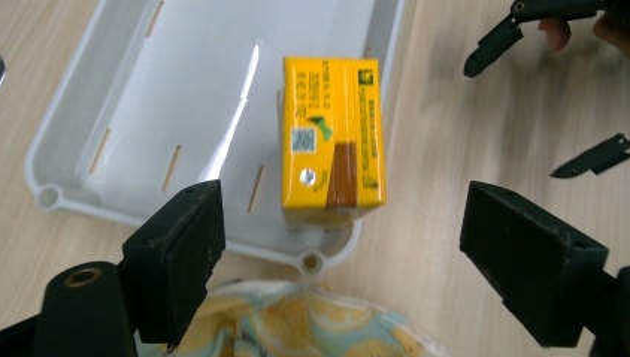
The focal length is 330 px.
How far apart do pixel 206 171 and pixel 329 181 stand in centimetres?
14.1

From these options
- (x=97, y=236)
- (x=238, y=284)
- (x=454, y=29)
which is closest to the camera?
(x=238, y=284)

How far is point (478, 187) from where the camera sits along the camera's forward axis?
0.091 meters

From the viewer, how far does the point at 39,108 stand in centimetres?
24.5

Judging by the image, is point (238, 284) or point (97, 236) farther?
point (97, 236)

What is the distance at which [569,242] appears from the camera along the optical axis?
0.209 feet

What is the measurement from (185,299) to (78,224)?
204 mm

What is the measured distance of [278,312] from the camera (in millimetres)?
165

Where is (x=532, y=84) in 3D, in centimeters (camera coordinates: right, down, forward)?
(17.5, -7.6, 26.0)

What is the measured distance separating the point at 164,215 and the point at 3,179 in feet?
0.799

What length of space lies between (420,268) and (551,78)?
7.49 inches

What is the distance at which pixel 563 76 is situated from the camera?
0.262 metres

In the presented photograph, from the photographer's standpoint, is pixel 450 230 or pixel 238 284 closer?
pixel 238 284

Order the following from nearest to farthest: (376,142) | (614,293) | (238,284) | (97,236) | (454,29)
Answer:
(614,293)
(376,142)
(238,284)
(97,236)
(454,29)

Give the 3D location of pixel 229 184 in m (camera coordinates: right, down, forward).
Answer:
(-0.062, 0.004, 0.234)

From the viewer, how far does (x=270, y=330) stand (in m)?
0.162

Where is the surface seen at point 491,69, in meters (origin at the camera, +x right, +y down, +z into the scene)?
(0.144, -0.089, 0.262)

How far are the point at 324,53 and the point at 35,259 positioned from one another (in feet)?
0.834

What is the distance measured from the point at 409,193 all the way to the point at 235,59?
171 mm

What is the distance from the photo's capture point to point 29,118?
9.55 inches

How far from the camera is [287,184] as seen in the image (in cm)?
12.2

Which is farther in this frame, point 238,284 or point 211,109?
point 211,109

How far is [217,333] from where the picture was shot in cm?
15.9
